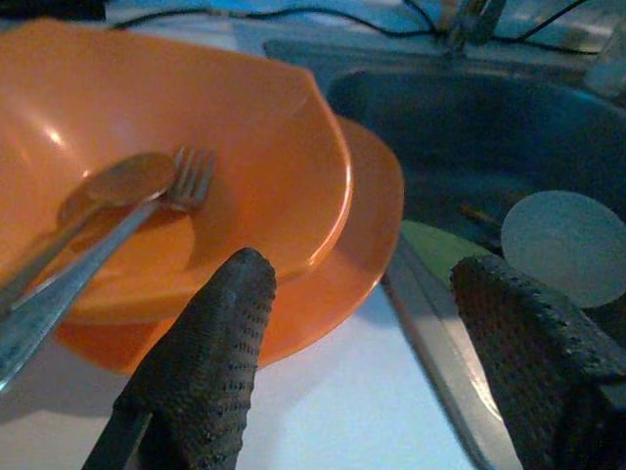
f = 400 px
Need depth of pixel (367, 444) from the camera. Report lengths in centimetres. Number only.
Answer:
15.8
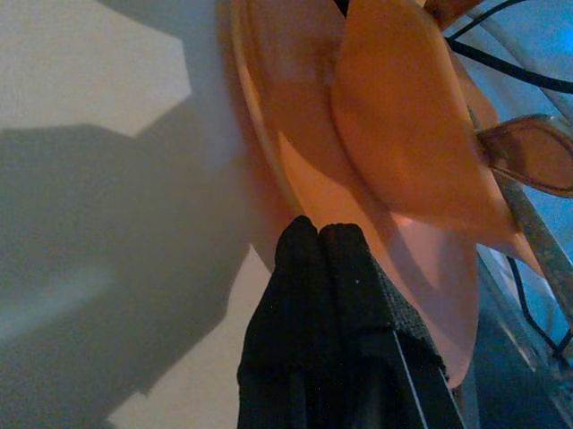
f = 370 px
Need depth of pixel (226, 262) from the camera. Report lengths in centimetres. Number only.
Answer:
10.6
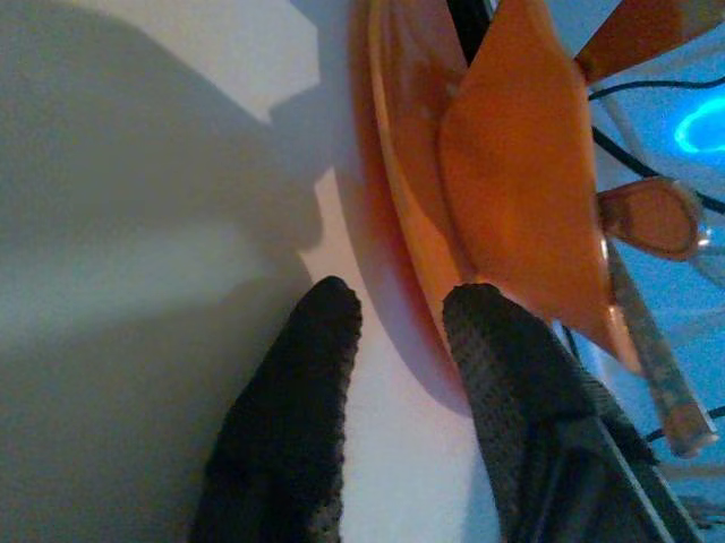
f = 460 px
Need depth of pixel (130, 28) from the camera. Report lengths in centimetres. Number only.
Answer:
7.9
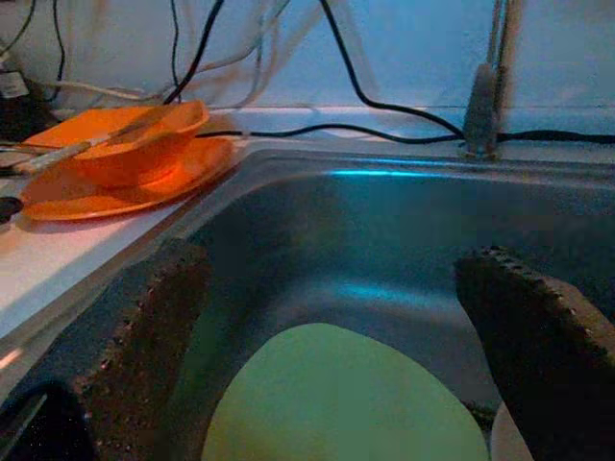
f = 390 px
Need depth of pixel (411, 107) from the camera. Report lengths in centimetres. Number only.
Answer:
44.4
